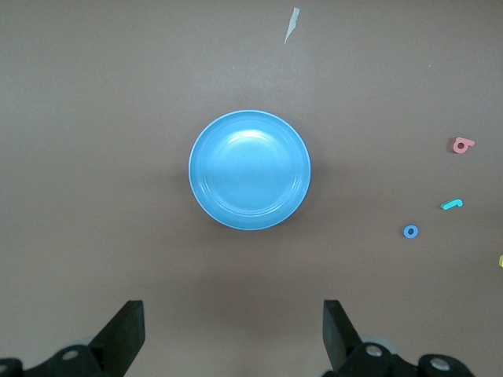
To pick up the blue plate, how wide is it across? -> 19.7 cm.
